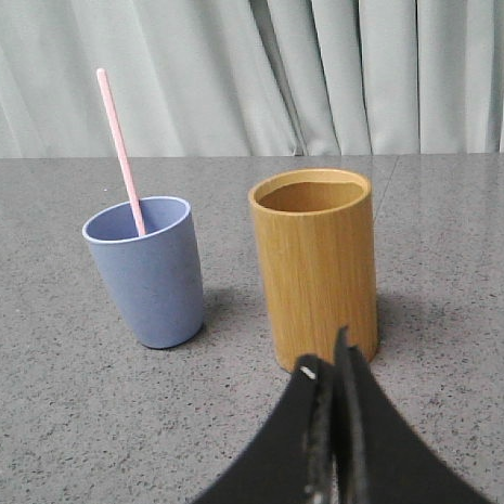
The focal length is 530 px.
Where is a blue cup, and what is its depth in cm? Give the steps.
Pixel: (152, 271)
Edge pixels: (105, 284), (199, 263)
Span in pixels = √((199 - 105)² + (284 - 263)²) = 96 px
Real span ≈ 7.0 cm
Distance from the camera = focal length · real span / span in pixels = 530 · 7.0 / 96 = 38.6 cm
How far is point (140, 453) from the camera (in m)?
0.339
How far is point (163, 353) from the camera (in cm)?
42.6
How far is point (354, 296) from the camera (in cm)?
35.5
